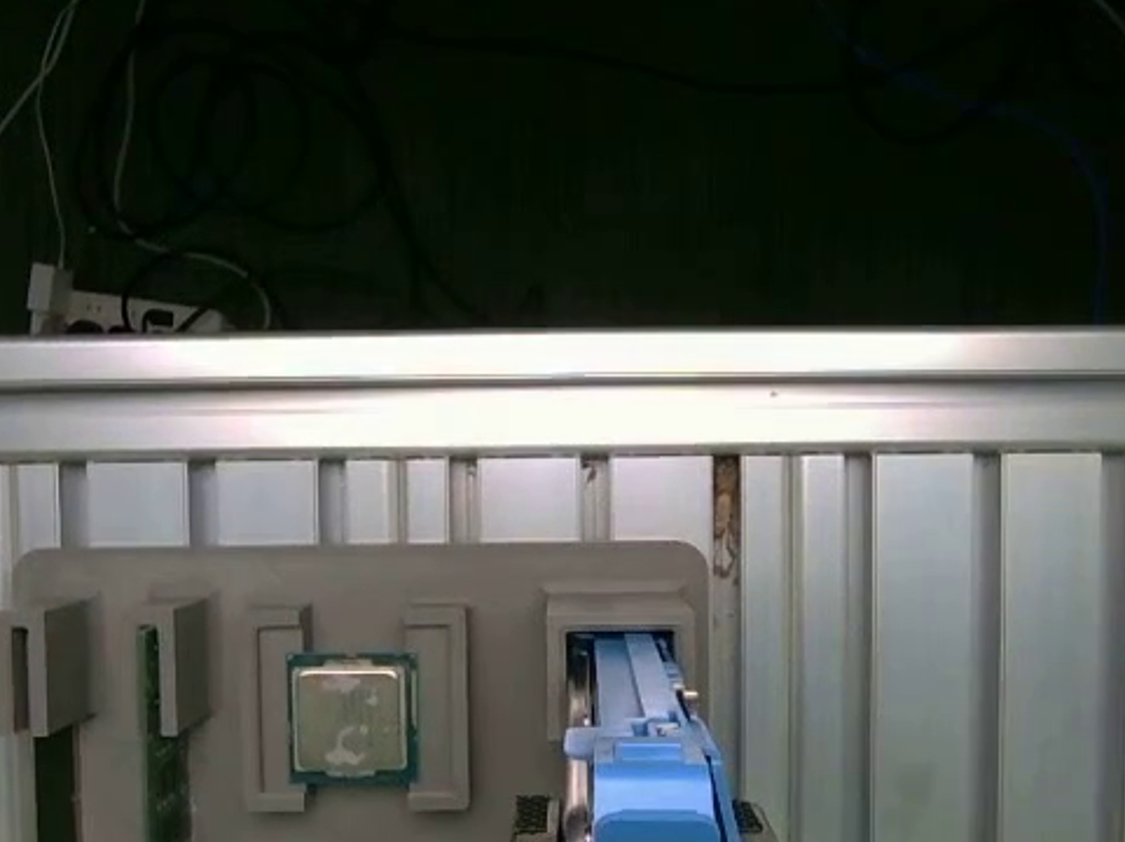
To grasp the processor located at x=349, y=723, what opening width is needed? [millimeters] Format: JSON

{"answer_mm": 36}

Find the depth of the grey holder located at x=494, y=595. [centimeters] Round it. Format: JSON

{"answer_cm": 27}

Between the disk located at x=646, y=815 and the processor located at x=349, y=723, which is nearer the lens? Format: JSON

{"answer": "disk"}

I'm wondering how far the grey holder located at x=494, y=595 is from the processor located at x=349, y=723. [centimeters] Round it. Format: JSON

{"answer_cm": 5}

